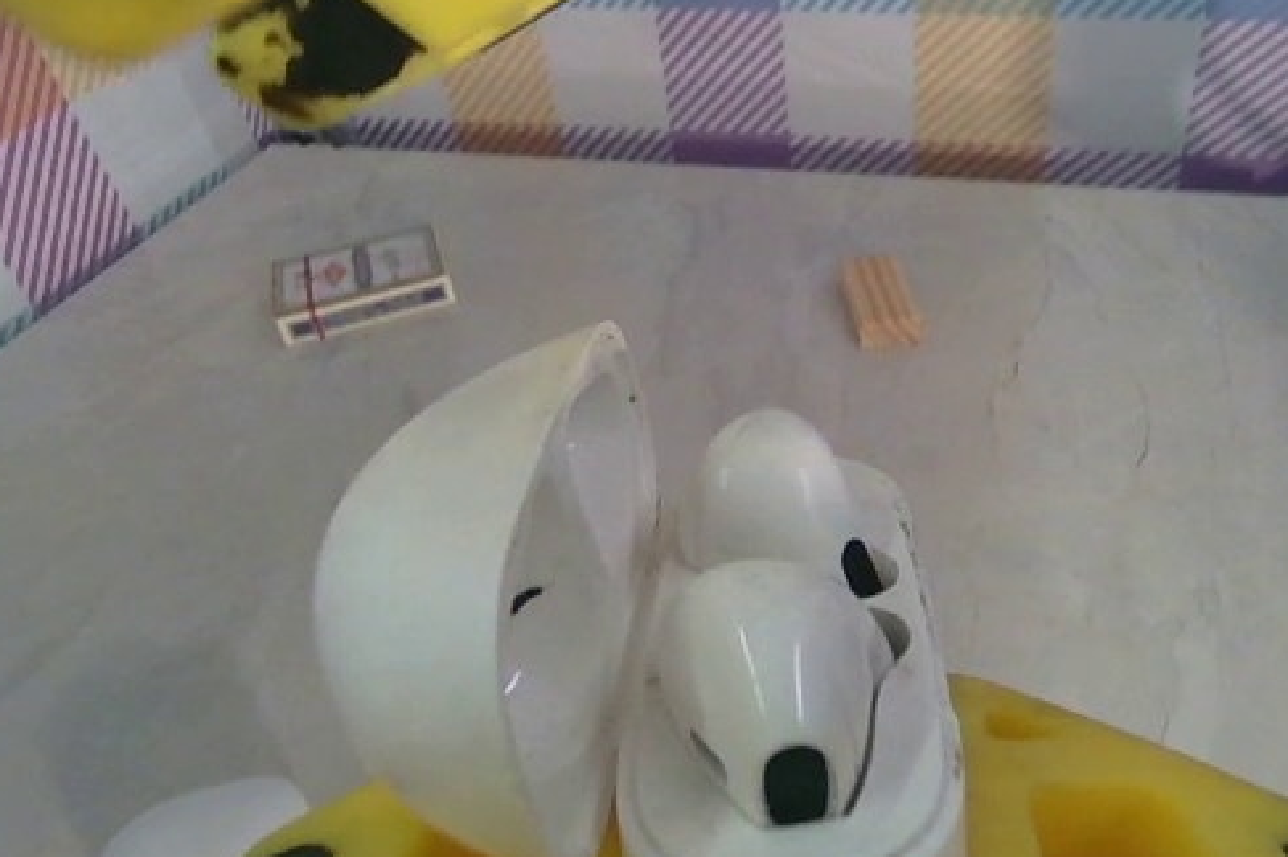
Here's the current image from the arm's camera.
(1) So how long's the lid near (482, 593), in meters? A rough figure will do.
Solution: ~0.03m.
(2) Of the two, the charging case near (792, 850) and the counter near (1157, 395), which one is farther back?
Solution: The counter.
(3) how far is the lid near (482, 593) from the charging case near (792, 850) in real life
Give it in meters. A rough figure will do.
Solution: ~0.02m.
